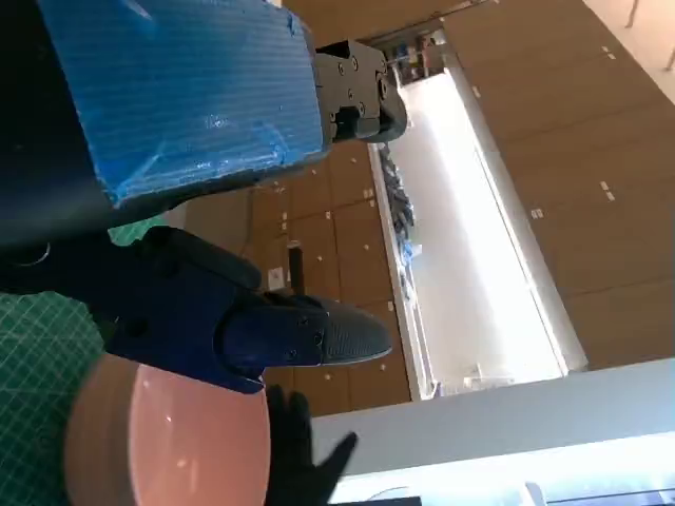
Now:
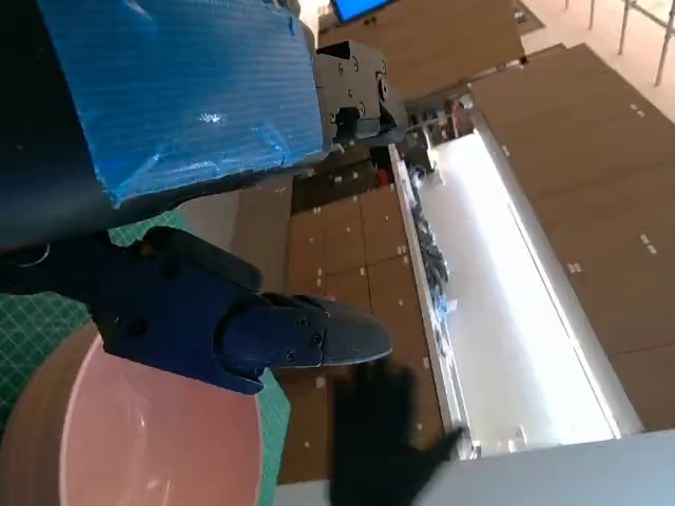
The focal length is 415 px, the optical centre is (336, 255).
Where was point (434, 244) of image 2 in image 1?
[400, 187]
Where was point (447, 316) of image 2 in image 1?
[412, 260]
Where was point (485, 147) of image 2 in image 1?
[456, 87]
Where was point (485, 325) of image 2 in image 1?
[448, 269]
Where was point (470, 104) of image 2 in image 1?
[442, 41]
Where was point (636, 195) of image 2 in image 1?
[600, 141]
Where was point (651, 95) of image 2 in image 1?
[623, 37]
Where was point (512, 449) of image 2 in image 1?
[468, 386]
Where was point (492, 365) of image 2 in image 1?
[453, 307]
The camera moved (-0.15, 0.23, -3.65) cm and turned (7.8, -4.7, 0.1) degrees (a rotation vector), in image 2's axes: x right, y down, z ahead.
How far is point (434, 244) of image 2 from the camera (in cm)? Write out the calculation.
In image 1: (400, 187)
Lens distortion: small
Without the rotation = (400, 187) rotated by (-7.8, 4.7, -0.1) degrees = (434, 243)
Shift in y = 243 - 244 = -1 px, too small to triangulate
Estimated depth ~ 261.8 cm
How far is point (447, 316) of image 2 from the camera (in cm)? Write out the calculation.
In image 1: (412, 260)
Lens distortion: small
Without the rotation = (412, 260) rotated by (-7.8, 4.7, -0.1) degrees = (449, 317)
Shift in x = 449 - 447 = 2 px, too small to triangulate
Estimated depth ~ 231.5 cm
